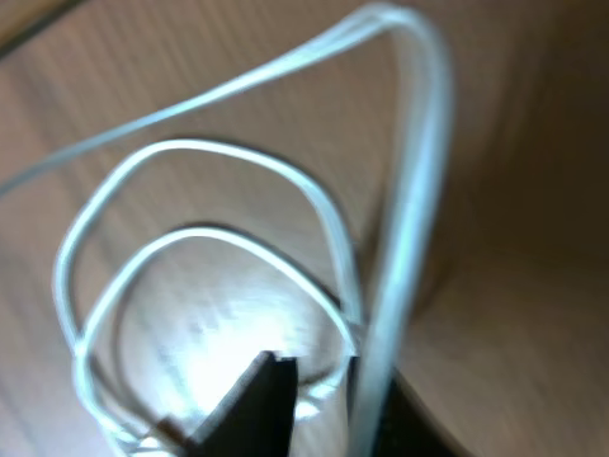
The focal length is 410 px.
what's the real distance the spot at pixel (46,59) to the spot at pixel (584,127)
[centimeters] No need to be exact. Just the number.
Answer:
18
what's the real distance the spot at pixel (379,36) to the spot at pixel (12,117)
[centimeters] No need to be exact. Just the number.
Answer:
14
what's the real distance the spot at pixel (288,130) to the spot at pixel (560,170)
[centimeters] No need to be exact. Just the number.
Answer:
9
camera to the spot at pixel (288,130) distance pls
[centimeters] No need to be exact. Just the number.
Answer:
14
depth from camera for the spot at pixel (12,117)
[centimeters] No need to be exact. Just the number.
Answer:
16
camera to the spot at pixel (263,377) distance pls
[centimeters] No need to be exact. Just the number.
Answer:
8
